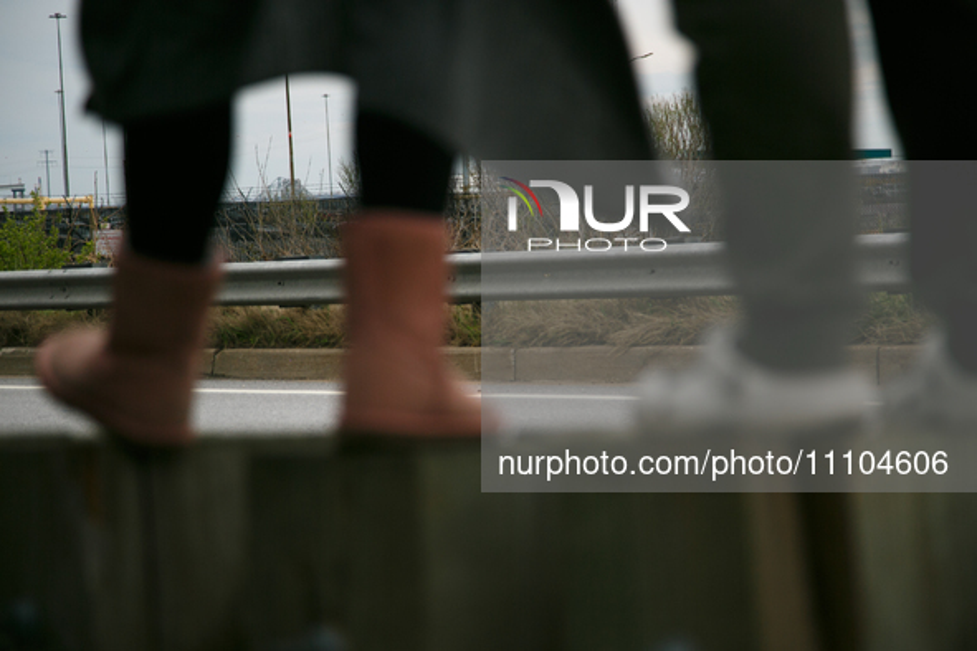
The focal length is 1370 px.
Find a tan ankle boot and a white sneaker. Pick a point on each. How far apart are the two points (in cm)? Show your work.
Tan ankle boot: pixel (400, 331), depth ≈ 163.2 cm
White sneaker: pixel (749, 395), depth ≈ 155.5 cm
Difference across the image ≈ 40.7 cm
Depth difference = 163.2 - 155.5 = 7.7 cm
Straight-line distance = √(difference across the image² + depth difference²) = √(40.7² + 7.7²) = 41.4 cm
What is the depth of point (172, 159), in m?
1.641
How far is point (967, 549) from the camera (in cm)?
163.1
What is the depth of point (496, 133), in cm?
165.8
